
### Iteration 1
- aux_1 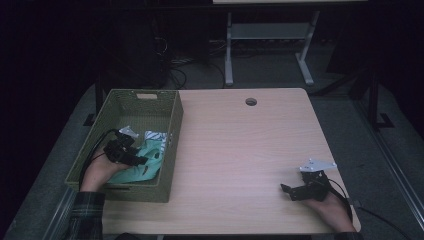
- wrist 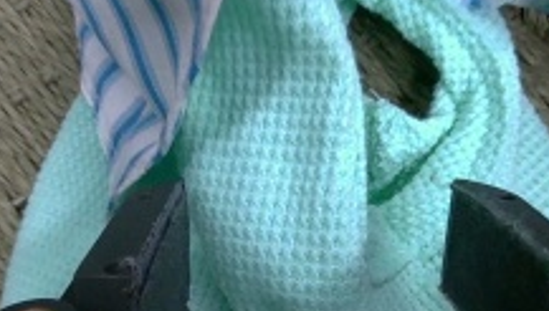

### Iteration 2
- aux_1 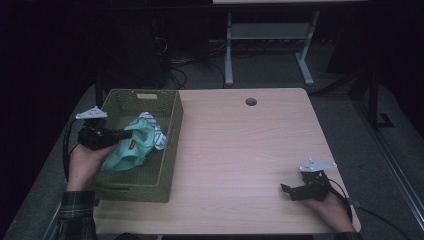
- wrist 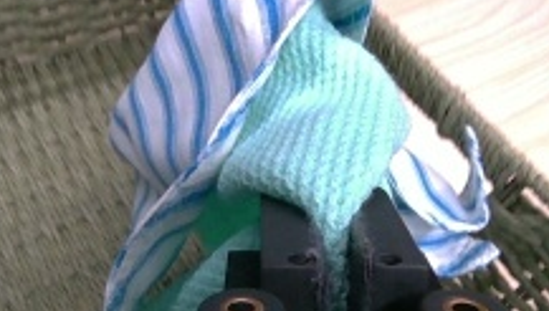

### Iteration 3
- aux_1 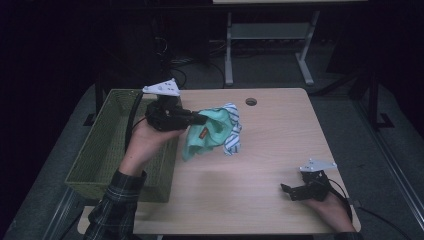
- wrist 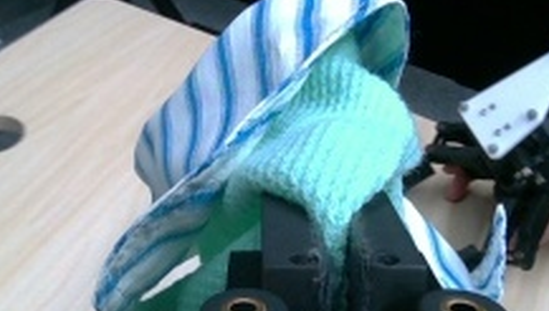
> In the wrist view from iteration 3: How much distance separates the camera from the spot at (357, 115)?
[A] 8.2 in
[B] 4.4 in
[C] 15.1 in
[B] 4.4 in
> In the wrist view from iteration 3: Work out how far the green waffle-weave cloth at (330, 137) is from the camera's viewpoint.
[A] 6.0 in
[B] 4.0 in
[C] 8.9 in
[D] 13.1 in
[B] 4.0 in
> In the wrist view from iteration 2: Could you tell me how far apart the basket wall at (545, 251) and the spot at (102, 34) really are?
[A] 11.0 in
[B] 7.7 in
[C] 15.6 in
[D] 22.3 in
[A] 11.0 in
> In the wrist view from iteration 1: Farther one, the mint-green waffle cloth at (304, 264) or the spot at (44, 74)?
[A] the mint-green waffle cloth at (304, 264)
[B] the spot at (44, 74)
[B] the spot at (44, 74)
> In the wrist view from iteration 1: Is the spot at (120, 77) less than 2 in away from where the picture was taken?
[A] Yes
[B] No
[B] No
